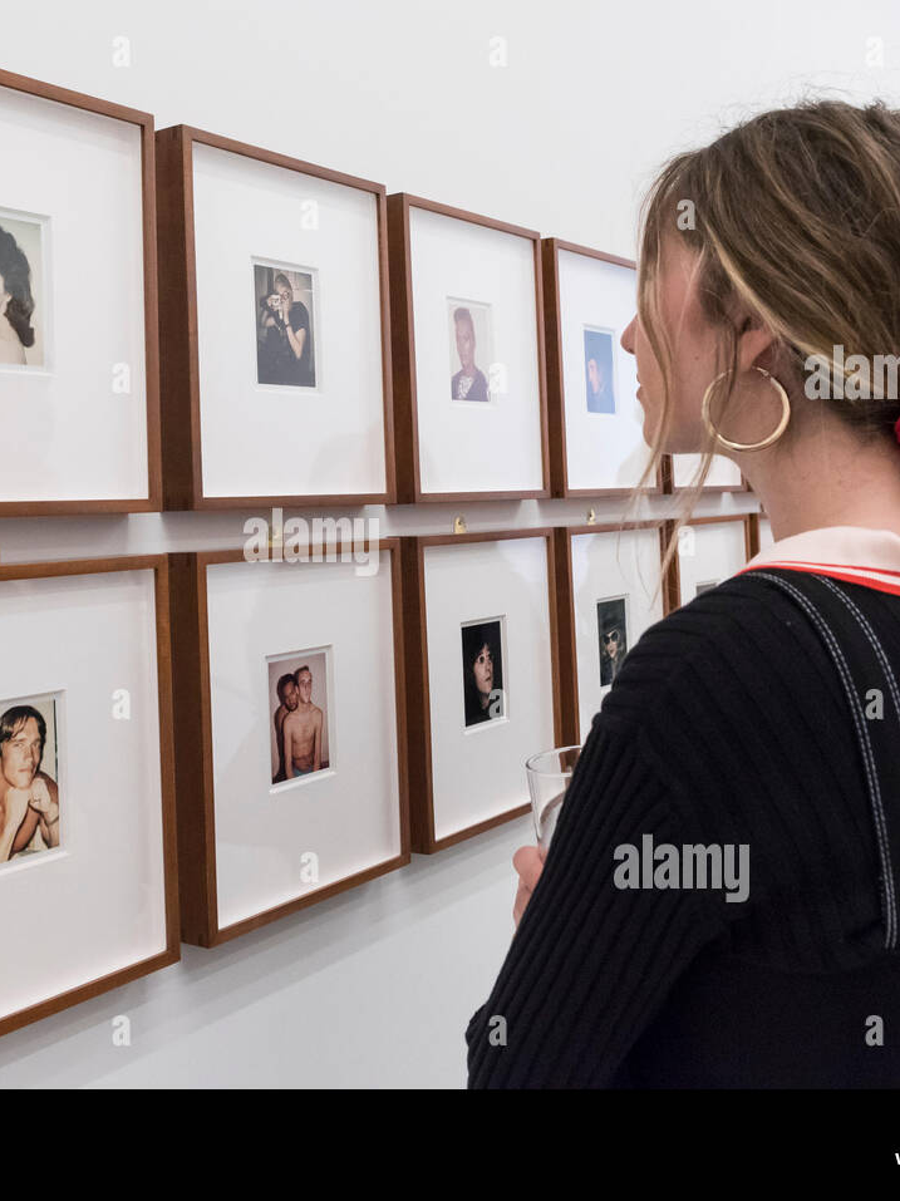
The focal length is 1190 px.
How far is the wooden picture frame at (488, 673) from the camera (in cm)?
114.8
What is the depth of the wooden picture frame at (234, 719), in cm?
91.7
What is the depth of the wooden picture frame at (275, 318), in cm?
89.7
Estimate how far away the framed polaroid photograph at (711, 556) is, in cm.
166.3
